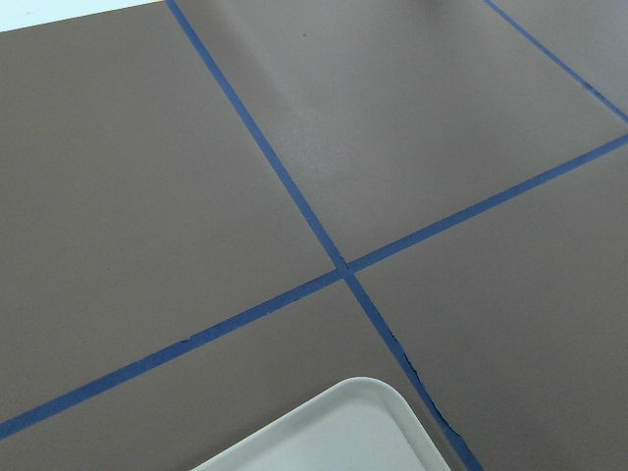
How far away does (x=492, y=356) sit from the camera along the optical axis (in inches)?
13.70

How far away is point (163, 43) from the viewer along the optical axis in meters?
0.490

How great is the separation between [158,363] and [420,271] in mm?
215

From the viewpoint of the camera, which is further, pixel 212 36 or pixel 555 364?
pixel 212 36

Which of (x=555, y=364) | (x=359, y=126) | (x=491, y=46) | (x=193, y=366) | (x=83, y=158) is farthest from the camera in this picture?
(x=491, y=46)

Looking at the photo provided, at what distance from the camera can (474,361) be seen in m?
0.344

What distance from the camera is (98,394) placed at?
0.300 meters

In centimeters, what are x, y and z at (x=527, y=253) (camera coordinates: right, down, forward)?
(18.8, 1.4, 40.3)

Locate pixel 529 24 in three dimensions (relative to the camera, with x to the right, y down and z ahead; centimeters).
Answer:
(28.3, -28.3, 60.0)

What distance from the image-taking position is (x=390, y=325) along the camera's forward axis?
0.351 meters

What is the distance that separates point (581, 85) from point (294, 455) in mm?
525

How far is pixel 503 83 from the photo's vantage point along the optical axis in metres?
0.526

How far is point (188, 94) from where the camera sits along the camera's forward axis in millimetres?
455

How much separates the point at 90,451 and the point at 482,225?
350 mm

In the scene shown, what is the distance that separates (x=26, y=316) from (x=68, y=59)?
0.912ft

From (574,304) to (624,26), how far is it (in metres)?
0.480

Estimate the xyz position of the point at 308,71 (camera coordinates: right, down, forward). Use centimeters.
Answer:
(-0.6, -18.2, 49.5)

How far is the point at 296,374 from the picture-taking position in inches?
12.72

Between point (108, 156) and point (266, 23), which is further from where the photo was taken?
point (266, 23)

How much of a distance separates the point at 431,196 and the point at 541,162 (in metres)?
0.136

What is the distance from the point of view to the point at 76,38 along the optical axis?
478 mm

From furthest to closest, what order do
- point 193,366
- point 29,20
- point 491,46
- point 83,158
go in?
point 491,46, point 29,20, point 83,158, point 193,366
